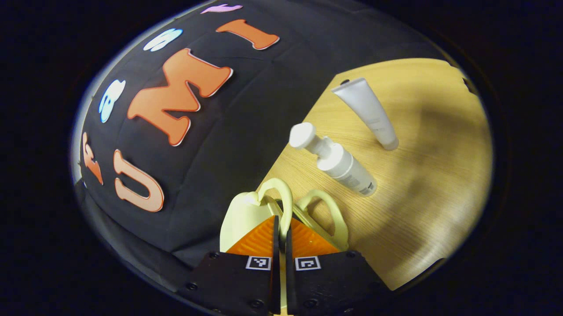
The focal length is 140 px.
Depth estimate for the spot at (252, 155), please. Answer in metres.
0.575 metres.
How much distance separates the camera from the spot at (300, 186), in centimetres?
40.5 centimetres.
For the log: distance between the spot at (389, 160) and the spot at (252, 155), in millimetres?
491 millimetres.
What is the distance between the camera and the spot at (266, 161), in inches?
24.0 inches.
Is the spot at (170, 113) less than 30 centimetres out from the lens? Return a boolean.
False
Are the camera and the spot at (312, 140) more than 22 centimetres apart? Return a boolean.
False
